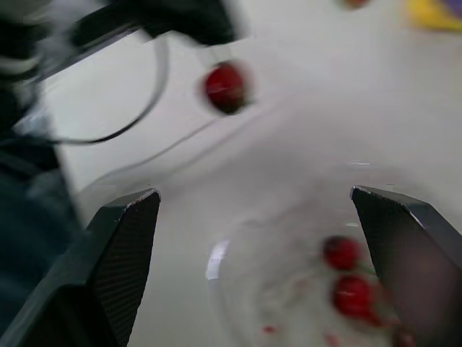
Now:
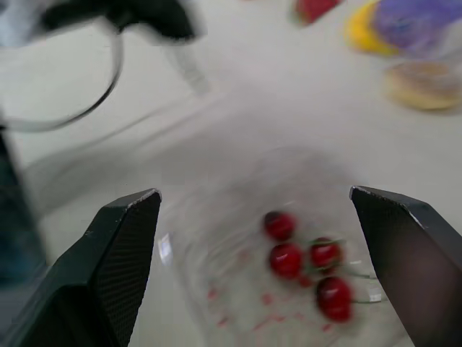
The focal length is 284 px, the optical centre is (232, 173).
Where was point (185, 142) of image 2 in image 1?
[231, 156]
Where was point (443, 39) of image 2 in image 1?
out of view
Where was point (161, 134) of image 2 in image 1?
[206, 150]
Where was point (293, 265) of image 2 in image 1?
[361, 304]
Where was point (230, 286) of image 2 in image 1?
[289, 323]
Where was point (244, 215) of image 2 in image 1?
[299, 239]
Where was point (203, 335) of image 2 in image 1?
out of view
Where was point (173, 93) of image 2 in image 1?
hidden
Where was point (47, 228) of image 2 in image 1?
hidden
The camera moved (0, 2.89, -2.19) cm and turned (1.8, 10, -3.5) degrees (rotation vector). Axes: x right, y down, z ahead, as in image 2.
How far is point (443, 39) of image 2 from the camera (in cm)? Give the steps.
Match in image 1: out of view, so can't triangulate
Depth ≈ 42.1 cm
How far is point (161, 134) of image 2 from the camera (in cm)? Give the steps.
Match in image 1: (206, 150)
Lens distortion: small
With the camera's turn undone = (206, 150) rotated by (-1.8, -10, 3.5) degrees = (156, 155)
Disparity in y = 155 − 134 = 21 px
Pixels from centre = 155 − 173 = -18 px
Depth = (focal length × move down − pixels from centre × move ahead) ÷ disparity = (284 × 2.89 − (-18) × (-2.19)) ÷ 21 = (820.76 − 39.42) ÷ 21 = 781.34 ÷ 21 = 37.2 cm
